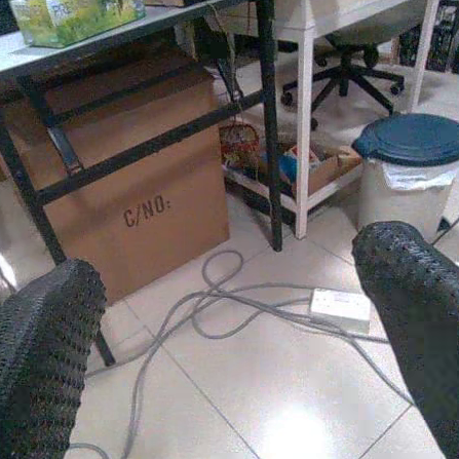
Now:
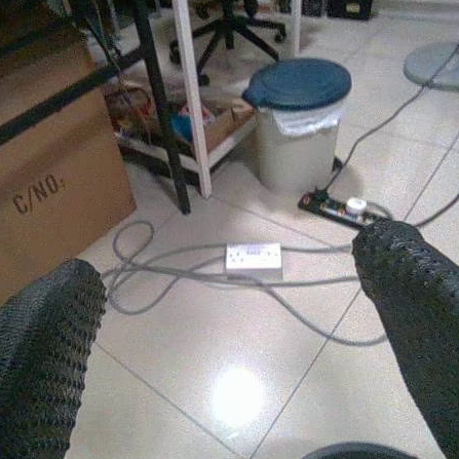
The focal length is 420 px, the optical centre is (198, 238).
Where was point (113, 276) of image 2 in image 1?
[198, 299]
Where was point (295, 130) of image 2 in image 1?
[403, 185]
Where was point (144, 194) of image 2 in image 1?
[239, 226]
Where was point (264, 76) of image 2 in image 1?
[377, 127]
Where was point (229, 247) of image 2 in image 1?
[316, 291]
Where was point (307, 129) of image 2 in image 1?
[416, 185]
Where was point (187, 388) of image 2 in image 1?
[254, 421]
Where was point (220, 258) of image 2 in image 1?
[305, 299]
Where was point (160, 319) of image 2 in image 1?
[238, 348]
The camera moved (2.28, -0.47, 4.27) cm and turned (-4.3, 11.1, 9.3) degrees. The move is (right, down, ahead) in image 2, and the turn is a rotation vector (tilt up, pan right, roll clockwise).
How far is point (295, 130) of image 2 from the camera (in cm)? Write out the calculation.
Same point in image 1: (403, 185)
Lens distortion: small
Corrected for the turn = (403, 185) rotated by (4.3, -11.1, -9.3) degrees = (300, 133)
Shift in x = 300 - 295 = 5 px, too small to triangulate
Depth by eye ≈ 101.8 cm
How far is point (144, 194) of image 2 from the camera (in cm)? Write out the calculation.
Same point in image 1: (239, 226)
Lens distortion: small
Corrected for the turn = (239, 226) rotated by (4.3, -11.1, -9.3) degrees = (153, 194)
Shift in x = 153 - 144 = 9 px, too small to triangulate
Depth by eye ≈ 127.2 cm
